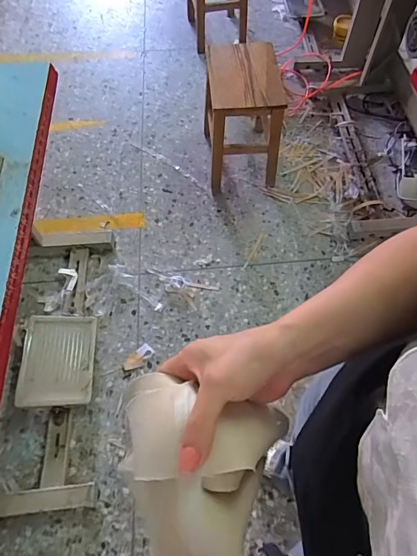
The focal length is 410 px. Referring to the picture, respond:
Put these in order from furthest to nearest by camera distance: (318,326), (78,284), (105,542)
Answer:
(78,284) > (105,542) > (318,326)

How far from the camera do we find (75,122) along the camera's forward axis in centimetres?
176.1

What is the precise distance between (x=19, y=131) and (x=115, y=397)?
856 millimetres

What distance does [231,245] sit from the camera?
1.554 metres

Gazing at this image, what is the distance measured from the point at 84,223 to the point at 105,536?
3.196 ft

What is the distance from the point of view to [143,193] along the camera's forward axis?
1629 millimetres

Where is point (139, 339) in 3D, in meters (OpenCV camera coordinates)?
(-0.226, 0.188, 1.415)

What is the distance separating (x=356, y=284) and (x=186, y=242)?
1.219 meters

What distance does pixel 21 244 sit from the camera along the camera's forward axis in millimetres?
718

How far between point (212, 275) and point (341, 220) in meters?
0.570

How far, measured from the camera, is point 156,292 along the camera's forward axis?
1.471 metres

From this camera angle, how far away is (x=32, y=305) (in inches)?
57.63

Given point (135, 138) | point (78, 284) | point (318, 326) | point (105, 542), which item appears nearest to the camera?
point (318, 326)

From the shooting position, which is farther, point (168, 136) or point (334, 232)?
point (168, 136)

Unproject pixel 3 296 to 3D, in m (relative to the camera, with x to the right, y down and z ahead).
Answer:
(-0.318, 0.022, 0.659)

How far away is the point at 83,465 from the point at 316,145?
147.6 centimetres

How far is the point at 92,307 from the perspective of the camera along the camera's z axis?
56.62 inches

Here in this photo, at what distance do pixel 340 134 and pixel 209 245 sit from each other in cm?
83.1

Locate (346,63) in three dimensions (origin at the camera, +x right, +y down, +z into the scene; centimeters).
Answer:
(70.4, -110.0, 188.5)

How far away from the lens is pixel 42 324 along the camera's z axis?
133.2 centimetres

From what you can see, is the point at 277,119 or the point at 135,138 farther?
the point at 135,138

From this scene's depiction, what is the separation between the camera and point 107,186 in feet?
5.429

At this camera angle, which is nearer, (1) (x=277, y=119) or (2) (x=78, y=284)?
(1) (x=277, y=119)
